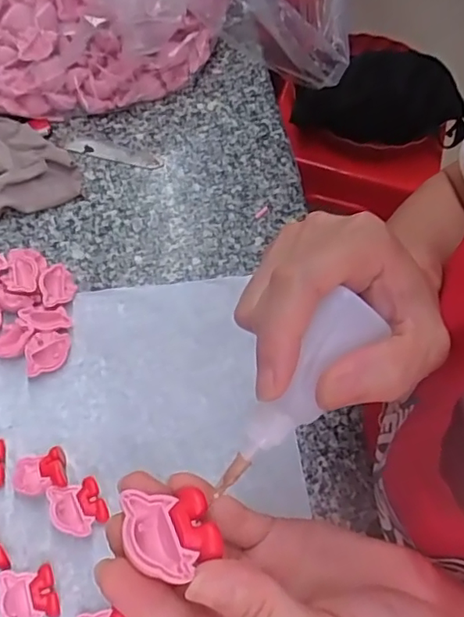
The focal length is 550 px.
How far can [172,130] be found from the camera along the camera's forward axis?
1.736 feet

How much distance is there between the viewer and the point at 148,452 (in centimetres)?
39.0

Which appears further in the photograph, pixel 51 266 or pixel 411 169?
pixel 411 169

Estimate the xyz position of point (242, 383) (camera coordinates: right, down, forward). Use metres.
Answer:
(0.008, 0.057, 0.415)

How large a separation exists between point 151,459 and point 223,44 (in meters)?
0.430

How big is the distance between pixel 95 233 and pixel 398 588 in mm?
359

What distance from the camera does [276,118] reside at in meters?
0.543

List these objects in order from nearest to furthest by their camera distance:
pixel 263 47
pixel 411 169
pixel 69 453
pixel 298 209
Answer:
pixel 69 453
pixel 298 209
pixel 263 47
pixel 411 169

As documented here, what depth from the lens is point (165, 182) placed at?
19.71 inches

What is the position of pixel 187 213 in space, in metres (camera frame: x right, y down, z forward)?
(-0.039, -0.084, 0.486)

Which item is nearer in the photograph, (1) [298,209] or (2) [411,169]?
(1) [298,209]

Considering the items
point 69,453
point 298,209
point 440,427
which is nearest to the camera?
point 440,427

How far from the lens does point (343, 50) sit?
2.064 ft

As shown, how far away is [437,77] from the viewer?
0.809 meters

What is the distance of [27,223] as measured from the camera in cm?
47.0

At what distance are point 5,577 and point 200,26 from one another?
1.629 ft

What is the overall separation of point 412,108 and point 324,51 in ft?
0.868

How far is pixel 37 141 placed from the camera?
499 mm

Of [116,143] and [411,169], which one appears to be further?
[411,169]

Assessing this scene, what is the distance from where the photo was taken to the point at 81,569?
35.2cm

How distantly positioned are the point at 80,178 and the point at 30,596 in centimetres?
33.1

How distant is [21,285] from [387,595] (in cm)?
33.6

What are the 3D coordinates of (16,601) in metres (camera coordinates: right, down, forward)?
(-0.130, 0.177, 0.333)
